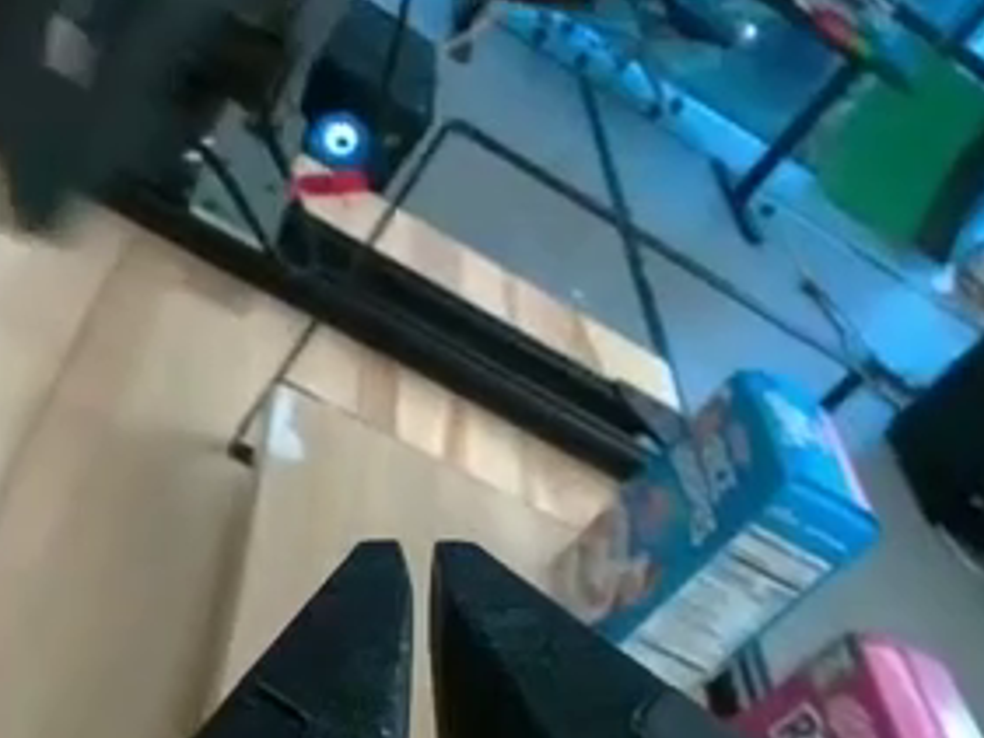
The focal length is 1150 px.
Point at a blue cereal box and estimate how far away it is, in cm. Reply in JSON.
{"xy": [740, 519], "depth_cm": 39.4}
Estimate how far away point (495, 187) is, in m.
3.37
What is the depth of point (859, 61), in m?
3.92
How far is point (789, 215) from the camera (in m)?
4.43
